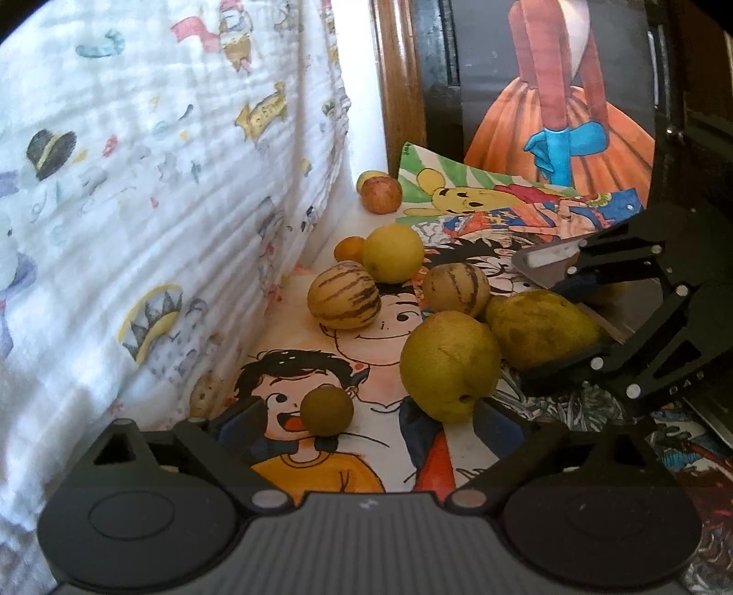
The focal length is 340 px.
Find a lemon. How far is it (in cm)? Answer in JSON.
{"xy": [393, 252], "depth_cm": 29.2}
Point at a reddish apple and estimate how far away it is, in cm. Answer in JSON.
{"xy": [380, 194], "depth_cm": 49.0}
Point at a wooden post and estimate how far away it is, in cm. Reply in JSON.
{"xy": [399, 91], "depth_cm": 50.5}
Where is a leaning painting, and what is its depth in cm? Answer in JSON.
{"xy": [549, 114], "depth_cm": 65.5}
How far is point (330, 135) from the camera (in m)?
0.320
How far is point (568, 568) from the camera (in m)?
0.034
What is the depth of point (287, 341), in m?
0.243
